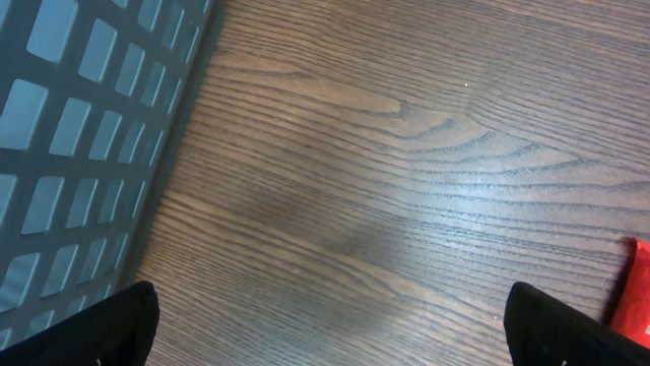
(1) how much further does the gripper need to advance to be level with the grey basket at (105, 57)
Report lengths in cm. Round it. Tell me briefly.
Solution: Looks like 9cm.
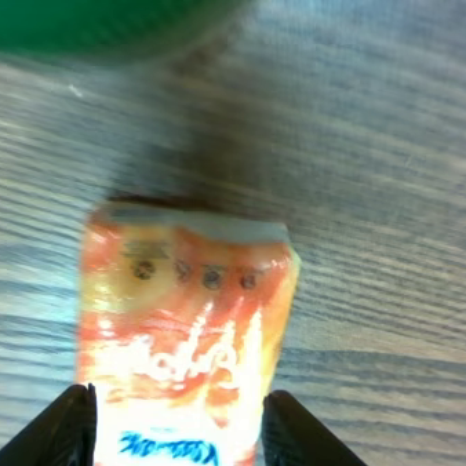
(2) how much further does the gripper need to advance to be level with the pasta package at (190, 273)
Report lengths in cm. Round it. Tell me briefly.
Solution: Looks like 2cm.
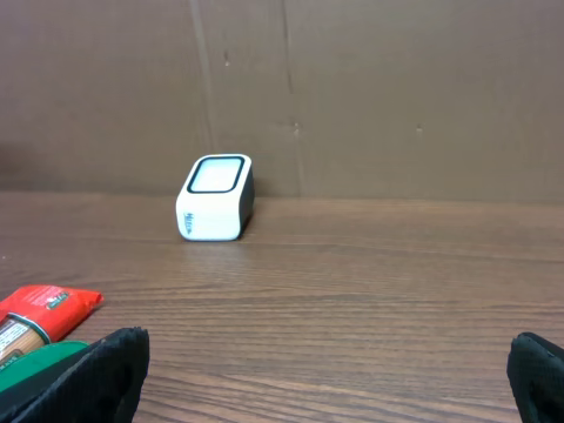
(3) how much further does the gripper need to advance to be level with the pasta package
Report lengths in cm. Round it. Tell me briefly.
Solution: Looks like 20cm.
